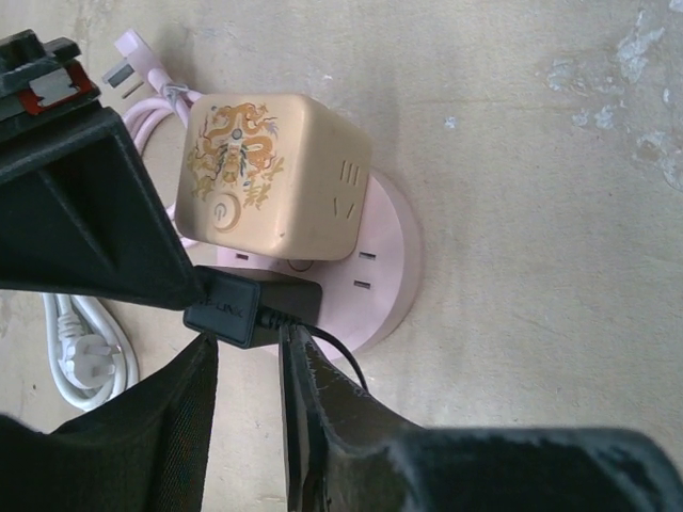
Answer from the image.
Q1. If a laser pointer held at the black adapter plug put its dot on the round pink power strip, in which direction across the image was it shining, left or right?
A1. Right.

Q2. In Hebrew reading order, which of the black adapter plug or the round pink power strip would be read first?
A2. The round pink power strip.

